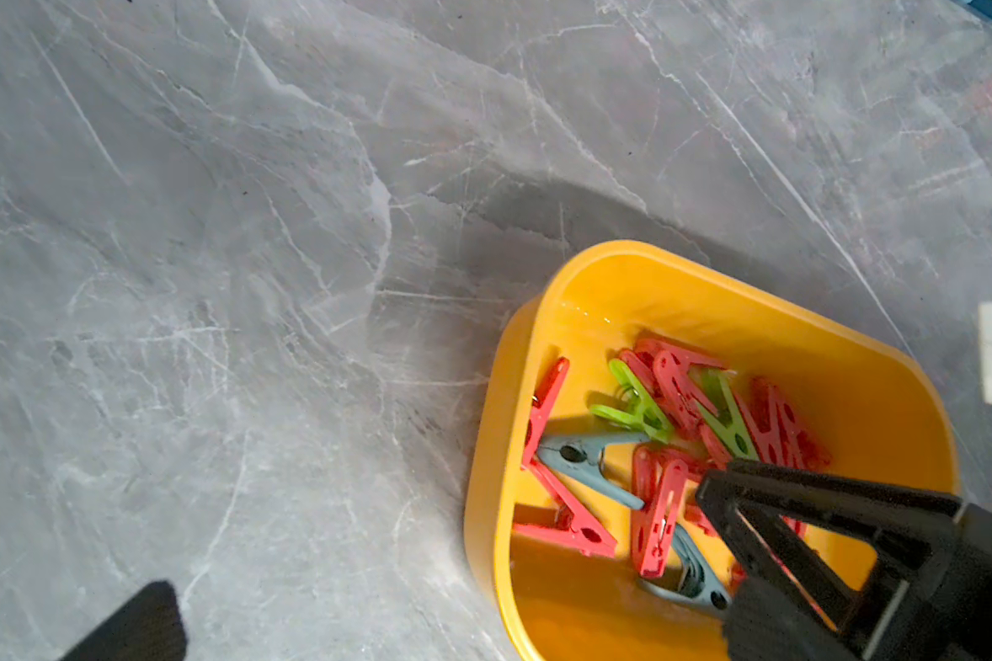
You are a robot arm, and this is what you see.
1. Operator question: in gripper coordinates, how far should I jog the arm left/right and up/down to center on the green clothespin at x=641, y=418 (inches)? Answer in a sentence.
Move the gripper 3.5 inches to the right and 3.7 inches down.
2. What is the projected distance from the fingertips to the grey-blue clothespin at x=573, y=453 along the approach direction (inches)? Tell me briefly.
5.8 inches forward.
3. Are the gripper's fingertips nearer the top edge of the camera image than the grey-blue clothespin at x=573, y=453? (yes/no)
No.
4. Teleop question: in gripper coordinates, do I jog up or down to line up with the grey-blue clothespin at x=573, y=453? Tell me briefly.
Move down.
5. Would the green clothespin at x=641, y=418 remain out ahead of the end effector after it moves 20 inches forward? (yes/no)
no
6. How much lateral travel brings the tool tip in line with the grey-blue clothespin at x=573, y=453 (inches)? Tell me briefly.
2.0 inches to the right, approximately.
